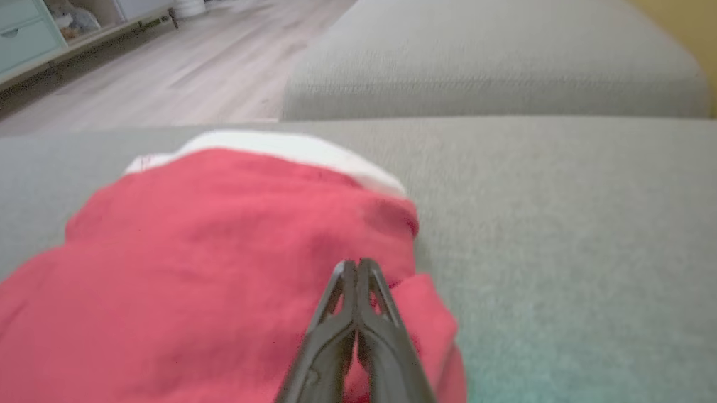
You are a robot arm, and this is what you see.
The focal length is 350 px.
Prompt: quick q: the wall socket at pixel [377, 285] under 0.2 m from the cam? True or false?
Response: The camera can't see the wall socket from here.

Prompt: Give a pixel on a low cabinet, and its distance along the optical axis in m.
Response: [5, 29], 1.577 m

